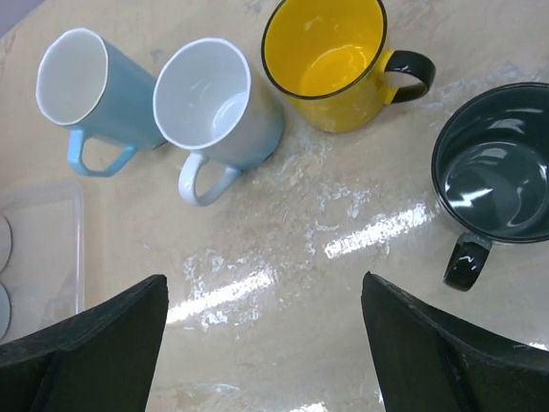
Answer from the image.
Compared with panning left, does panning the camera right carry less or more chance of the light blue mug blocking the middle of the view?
less
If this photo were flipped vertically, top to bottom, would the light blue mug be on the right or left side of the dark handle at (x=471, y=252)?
left
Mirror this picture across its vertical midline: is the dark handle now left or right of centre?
left
